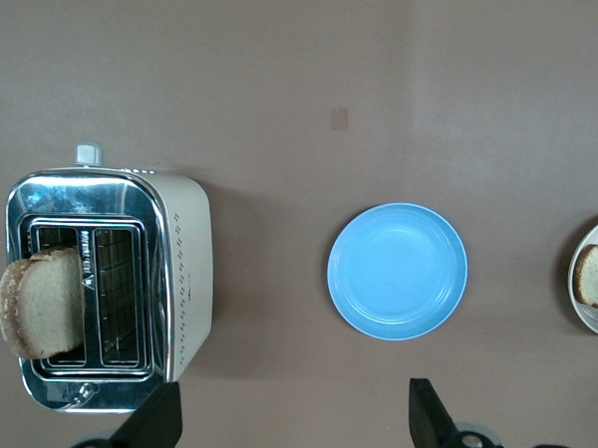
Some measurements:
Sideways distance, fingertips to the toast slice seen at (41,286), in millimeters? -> 244 mm to the left to line up with the toast slice seen at (41,286).
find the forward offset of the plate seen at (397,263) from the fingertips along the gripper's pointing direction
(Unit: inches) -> About 15.5 in.
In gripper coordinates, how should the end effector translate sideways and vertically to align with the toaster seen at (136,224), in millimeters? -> In the end effector's frame, pointing the fingers straight at the toaster seen at (136,224) calls for a shift of 166 mm to the left and 62 mm up.
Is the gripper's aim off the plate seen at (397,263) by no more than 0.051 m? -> nope
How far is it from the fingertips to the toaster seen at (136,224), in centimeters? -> Around 27.1 cm, I'd say.
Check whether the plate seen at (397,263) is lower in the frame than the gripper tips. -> Nope.
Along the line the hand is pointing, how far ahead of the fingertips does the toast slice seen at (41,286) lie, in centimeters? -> 18.3 cm ahead.
